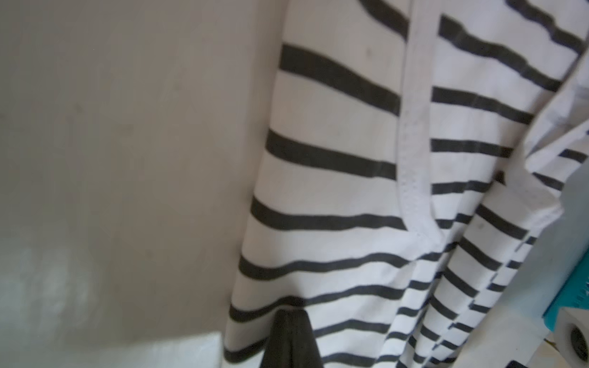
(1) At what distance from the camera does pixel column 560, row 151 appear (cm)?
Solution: 13.1 cm
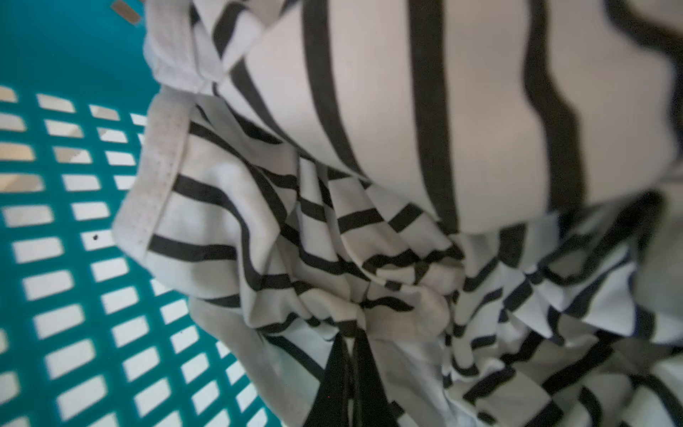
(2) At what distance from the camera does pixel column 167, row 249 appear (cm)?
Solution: 7.0 cm
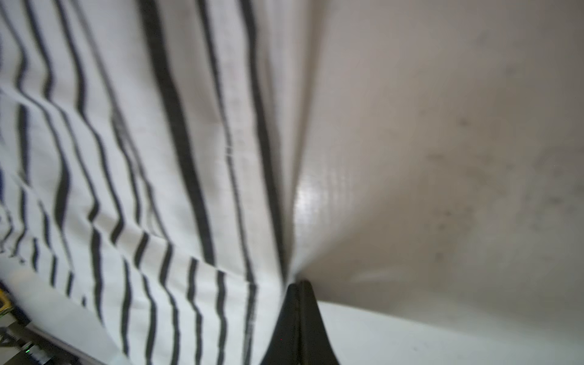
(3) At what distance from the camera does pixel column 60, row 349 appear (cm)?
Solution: 33.6 cm
